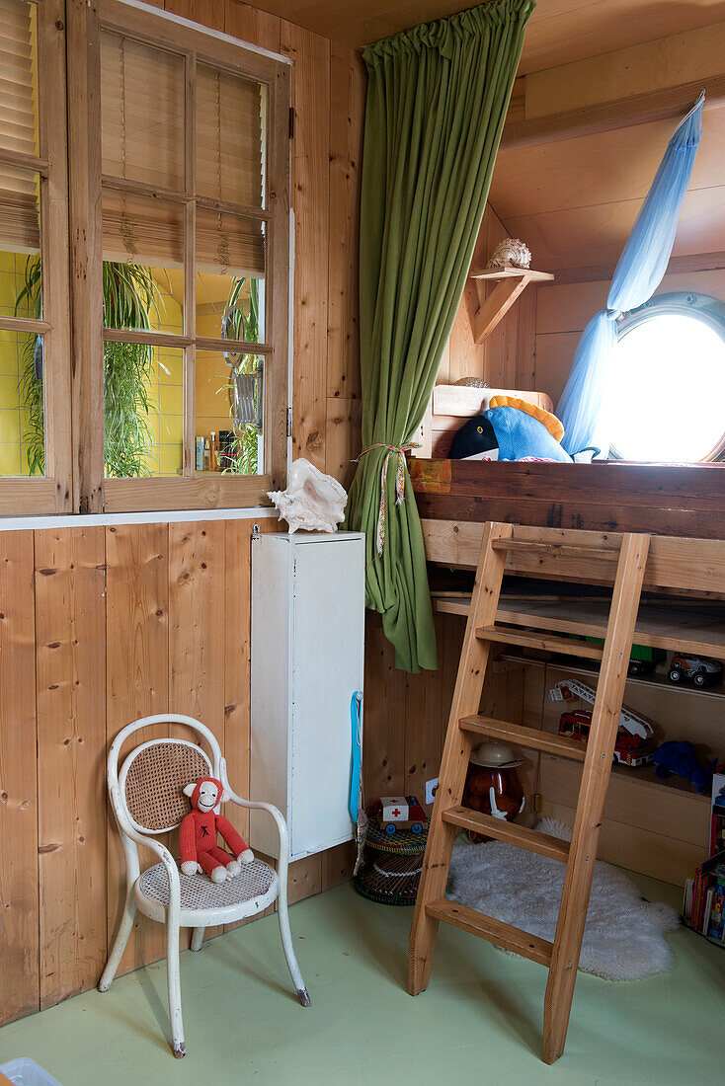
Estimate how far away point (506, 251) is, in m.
3.311
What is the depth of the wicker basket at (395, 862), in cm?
287.9
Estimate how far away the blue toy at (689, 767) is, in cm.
307.0
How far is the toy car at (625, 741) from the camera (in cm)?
321.7
